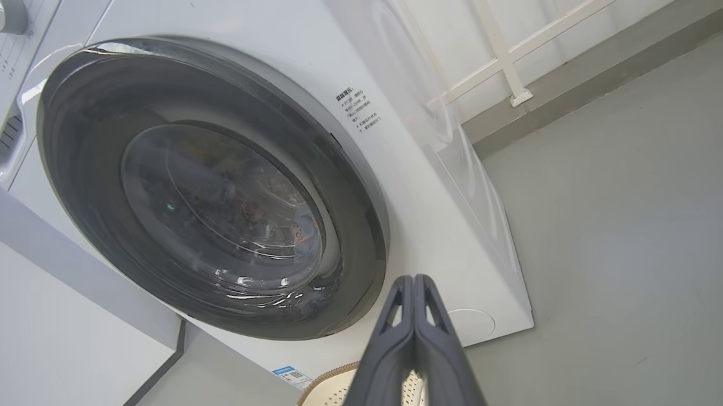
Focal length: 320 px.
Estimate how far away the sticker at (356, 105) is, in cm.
31.3
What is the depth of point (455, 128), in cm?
58.7
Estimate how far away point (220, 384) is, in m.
1.04
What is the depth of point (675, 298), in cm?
41.9
